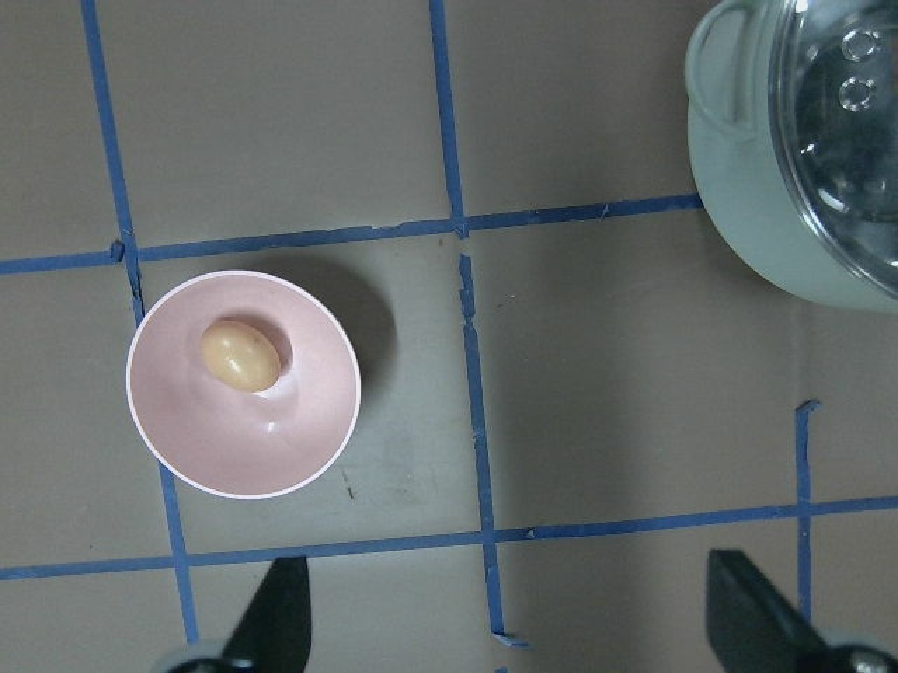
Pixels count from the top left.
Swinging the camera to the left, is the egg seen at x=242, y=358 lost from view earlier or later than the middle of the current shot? Later.
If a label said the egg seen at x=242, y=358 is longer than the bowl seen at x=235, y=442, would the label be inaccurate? Yes.
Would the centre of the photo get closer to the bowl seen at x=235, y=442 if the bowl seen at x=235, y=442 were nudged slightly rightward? Yes.
